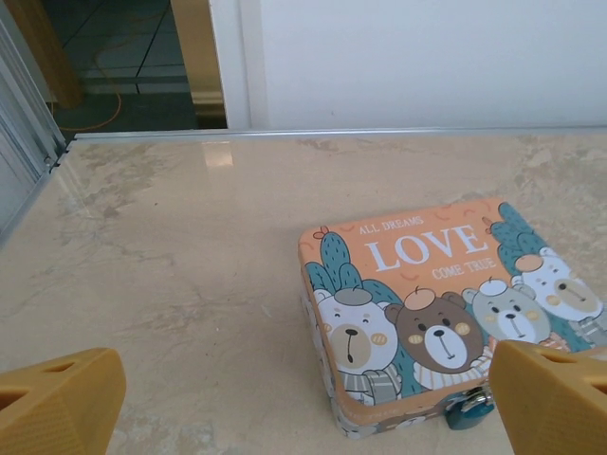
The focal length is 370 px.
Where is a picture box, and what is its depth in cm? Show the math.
Pixel: (427, 284)
Endpoints: (437, 207), (475, 425)
Apparent size = sqrt((475 - 437)^2 + (425 - 207)^2) = 221 px
True size ≈ 15.2 cm
Depth = focal length * true size / apparent size = 370 * 15.2 / 221 = 25.4 cm
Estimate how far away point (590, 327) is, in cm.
21.8
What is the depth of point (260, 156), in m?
0.459
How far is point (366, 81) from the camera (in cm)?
52.1
